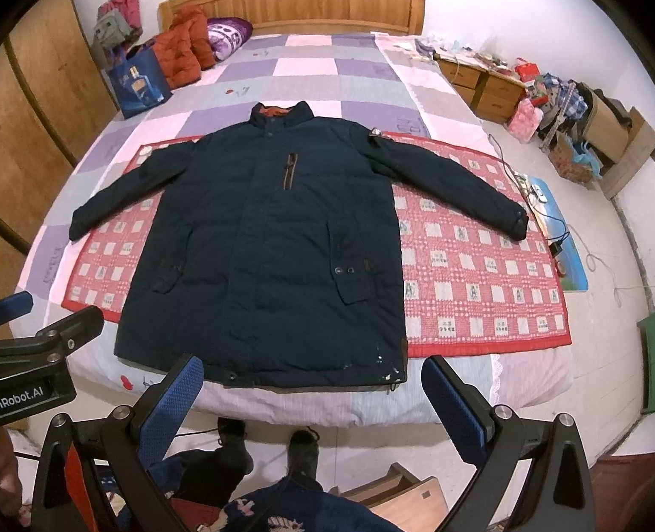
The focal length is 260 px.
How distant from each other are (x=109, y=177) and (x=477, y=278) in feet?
4.206

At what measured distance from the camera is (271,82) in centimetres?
98.5

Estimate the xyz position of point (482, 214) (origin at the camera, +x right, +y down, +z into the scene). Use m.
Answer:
(0.432, -0.147, 0.623)

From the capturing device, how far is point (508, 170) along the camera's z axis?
30.48 inches

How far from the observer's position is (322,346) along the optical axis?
1.463 feet

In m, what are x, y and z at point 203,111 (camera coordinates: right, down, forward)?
(-0.520, -0.671, 0.878)

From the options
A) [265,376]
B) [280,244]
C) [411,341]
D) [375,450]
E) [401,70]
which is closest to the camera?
[265,376]

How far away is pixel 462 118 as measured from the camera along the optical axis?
919mm

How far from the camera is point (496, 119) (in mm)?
1761

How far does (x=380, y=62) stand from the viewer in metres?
1.149

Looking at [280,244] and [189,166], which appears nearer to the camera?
[280,244]

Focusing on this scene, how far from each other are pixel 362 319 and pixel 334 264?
130 millimetres

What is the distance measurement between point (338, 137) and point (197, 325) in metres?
0.642

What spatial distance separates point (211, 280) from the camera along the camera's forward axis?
0.509 metres

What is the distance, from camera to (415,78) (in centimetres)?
107.2

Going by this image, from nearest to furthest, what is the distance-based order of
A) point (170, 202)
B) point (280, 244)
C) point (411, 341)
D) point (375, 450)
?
point (411, 341) < point (280, 244) < point (170, 202) < point (375, 450)

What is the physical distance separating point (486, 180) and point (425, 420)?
0.754 metres

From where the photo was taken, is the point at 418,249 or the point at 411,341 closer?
the point at 411,341

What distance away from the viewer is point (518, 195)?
0.715 m

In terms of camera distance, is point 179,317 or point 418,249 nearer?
point 179,317

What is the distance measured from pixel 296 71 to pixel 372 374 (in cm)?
134.3

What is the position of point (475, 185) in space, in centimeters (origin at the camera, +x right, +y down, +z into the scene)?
(44.3, -24.3, 66.0)

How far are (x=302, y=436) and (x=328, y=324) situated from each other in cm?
58.6
